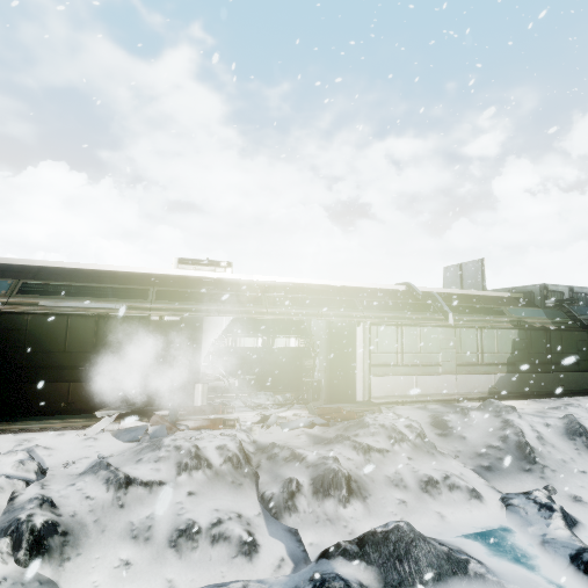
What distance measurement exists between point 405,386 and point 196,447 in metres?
8.23

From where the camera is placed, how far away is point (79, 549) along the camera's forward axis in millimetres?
5357

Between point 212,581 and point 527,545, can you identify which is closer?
point 212,581

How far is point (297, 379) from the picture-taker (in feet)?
61.3

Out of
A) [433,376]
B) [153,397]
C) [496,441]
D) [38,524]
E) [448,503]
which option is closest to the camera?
[38,524]

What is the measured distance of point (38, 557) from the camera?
16.7ft

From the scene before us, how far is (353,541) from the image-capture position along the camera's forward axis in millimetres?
5944

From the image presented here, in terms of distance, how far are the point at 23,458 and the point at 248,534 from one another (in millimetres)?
4261

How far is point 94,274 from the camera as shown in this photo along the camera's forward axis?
12.9 metres

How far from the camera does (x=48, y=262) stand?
12928 mm

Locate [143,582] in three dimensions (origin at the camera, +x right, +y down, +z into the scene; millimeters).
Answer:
(-2001, 3861, 5115)

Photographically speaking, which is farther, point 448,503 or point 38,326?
point 38,326

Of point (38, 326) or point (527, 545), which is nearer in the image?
point (527, 545)

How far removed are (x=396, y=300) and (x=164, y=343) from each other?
873 centimetres

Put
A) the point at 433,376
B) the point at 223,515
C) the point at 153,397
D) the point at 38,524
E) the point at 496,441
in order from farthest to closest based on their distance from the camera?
the point at 433,376, the point at 153,397, the point at 496,441, the point at 223,515, the point at 38,524

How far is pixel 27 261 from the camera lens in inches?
502

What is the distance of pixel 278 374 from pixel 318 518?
525 inches

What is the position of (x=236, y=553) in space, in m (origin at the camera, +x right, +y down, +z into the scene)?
(-0.85, 3.85, 5.61)

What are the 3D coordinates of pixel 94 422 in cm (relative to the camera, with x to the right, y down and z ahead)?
(-502, 327, 960)

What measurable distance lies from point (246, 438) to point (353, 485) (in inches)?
122

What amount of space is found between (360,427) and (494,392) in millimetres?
7818

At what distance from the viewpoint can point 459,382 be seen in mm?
13856

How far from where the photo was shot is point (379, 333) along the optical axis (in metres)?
13.0
